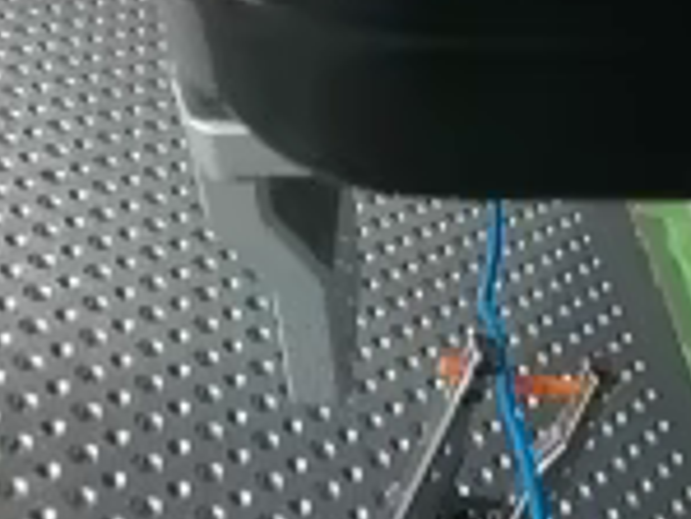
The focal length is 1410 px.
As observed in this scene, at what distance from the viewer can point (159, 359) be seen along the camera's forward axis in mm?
505

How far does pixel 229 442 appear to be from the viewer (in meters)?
0.479

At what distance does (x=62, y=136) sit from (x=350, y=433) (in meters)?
0.197

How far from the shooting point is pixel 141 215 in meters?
0.580

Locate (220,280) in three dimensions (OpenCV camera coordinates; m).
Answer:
(-0.048, 0.008, 0.558)

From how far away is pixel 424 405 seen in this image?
1.739 ft

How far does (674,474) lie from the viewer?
0.543 meters

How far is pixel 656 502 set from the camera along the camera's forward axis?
0.523 meters

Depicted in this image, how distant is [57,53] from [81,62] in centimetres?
1.1

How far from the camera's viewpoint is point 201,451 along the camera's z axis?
18.53 inches

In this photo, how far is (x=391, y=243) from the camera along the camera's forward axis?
24.51 inches

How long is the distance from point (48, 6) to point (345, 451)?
1.045 feet

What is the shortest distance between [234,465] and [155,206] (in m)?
0.153

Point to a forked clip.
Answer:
(563, 386)

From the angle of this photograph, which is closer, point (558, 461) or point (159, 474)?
point (558, 461)

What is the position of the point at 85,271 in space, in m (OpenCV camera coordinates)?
(-0.096, 0.005, 0.537)
